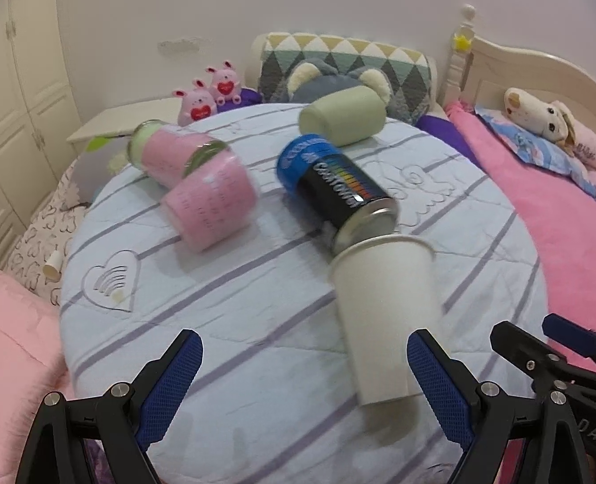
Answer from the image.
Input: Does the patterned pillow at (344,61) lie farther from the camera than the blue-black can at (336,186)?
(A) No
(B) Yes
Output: B
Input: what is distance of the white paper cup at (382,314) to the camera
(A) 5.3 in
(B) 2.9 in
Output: A
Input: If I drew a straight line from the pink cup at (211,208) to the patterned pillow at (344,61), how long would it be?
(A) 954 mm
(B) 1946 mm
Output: A
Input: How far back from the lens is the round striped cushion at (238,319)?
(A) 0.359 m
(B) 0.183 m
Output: B
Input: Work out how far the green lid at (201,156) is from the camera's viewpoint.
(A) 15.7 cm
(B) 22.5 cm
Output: B
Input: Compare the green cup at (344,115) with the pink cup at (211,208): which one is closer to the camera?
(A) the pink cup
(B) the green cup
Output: A
